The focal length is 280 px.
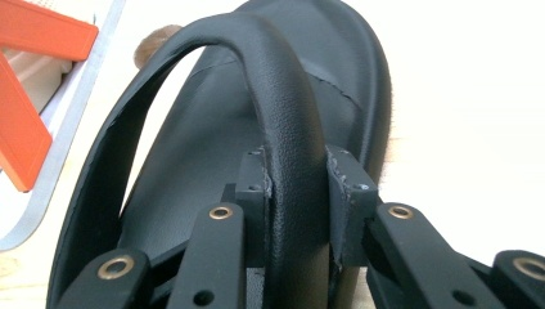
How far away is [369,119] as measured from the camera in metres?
0.130

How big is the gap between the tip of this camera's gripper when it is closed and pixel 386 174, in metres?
0.047

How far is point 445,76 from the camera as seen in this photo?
14.4 cm

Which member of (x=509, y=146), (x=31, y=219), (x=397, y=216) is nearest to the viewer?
(x=397, y=216)

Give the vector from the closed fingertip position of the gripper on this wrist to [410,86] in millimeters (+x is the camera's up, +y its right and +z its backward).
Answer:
(42, 64, -34)

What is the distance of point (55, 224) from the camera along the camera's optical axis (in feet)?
0.548

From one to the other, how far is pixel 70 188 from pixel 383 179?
187 millimetres

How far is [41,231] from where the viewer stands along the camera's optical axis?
167mm

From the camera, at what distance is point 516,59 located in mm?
138

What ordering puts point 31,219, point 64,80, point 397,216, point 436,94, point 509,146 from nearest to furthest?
1. point 397,216
2. point 509,146
3. point 436,94
4. point 31,219
5. point 64,80

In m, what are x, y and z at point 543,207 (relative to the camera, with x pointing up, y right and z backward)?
(-0.021, 0.105, -0.108)

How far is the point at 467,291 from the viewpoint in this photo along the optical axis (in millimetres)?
47

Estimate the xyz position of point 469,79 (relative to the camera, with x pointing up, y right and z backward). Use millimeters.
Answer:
(38, 100, -140)

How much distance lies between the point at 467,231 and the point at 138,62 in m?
0.239

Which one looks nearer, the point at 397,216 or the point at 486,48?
the point at 397,216

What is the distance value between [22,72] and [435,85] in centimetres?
25.8

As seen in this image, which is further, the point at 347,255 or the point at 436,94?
the point at 436,94

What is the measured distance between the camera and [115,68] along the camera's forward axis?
0.222 m

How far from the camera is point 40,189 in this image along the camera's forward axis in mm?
171

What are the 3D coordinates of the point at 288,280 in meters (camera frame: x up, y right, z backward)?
(-0.035, 0.005, -0.078)

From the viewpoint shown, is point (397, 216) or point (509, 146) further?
point (509, 146)

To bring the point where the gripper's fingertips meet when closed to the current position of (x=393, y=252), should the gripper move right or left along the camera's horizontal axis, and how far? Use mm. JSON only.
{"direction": "right", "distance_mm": 17}

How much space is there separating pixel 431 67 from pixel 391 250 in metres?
0.126

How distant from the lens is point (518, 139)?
121mm

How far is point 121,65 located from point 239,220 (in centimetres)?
21.0

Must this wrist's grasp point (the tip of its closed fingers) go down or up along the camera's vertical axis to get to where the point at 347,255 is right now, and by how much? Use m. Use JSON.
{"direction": "down", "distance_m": 0.021}

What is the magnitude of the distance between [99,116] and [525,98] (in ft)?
0.829
